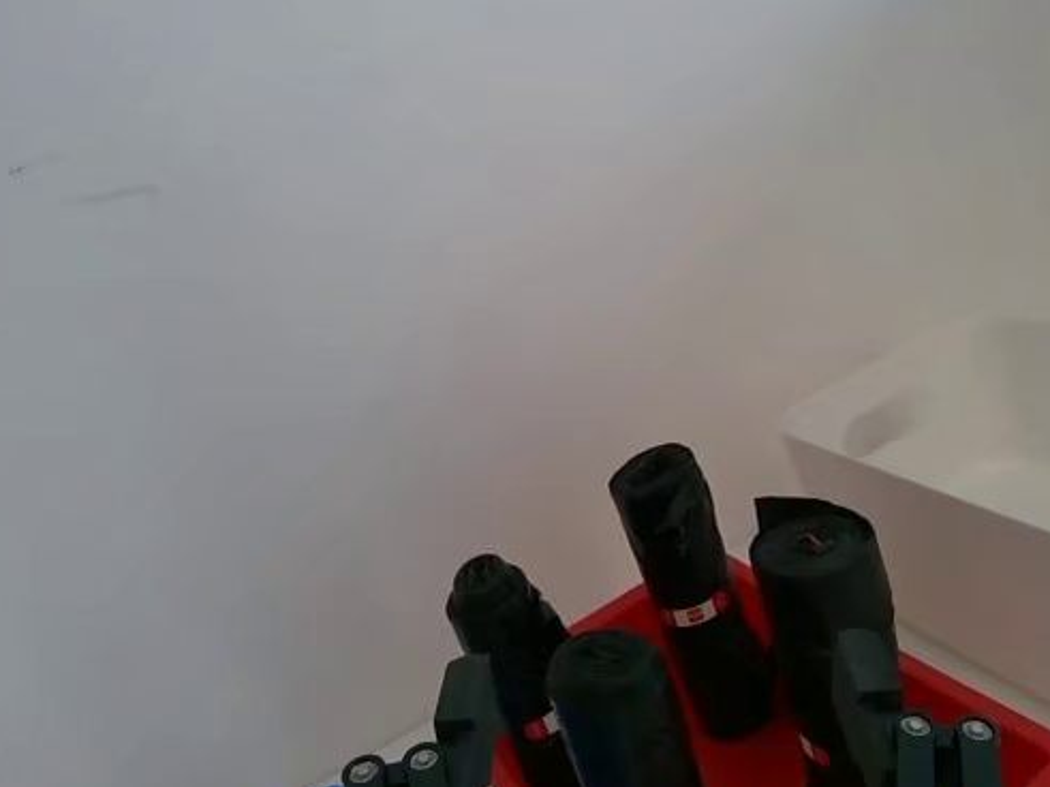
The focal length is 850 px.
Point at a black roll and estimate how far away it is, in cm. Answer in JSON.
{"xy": [659, 490], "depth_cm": 38.8}
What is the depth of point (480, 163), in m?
0.49
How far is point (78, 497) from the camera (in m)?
0.42
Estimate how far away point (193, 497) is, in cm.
44.8
